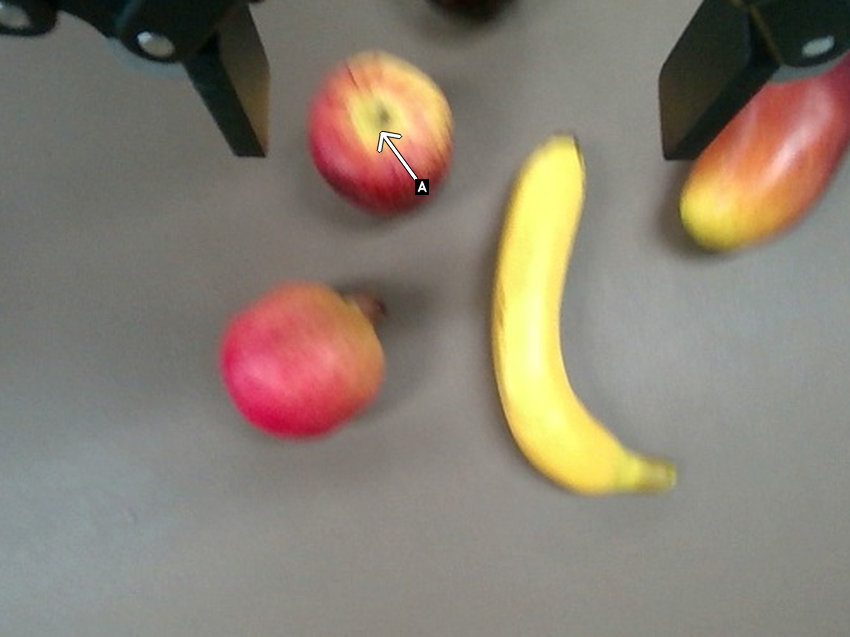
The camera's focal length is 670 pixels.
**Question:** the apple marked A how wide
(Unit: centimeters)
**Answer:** 7.1 cm

